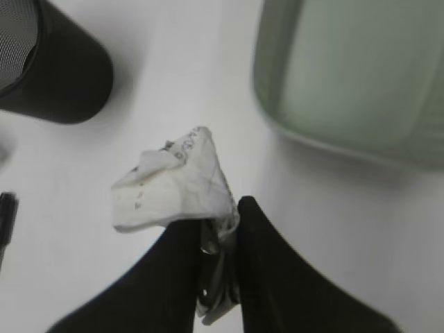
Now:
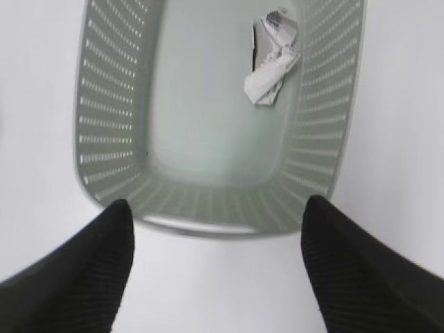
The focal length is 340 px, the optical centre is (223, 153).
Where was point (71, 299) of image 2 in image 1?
on the gripper
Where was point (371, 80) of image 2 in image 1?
out of view
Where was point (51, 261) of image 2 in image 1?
on the gripper
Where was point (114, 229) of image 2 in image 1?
on the gripper
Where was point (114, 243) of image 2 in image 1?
on the gripper
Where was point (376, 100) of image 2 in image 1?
out of view
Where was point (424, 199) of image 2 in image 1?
out of view
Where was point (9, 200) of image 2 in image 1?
[134, 134]
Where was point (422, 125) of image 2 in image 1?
out of view
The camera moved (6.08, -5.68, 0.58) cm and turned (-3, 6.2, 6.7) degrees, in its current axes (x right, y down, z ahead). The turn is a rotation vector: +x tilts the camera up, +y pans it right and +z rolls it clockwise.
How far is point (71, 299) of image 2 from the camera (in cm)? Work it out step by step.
Same point in image 1: it moves with the camera, so can't triangulate
Estimated depth ~ 7.4 cm
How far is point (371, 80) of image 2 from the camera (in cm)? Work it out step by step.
Same point in image 1: out of view, so can't triangulate
Estimated depth ~ 27.3 cm
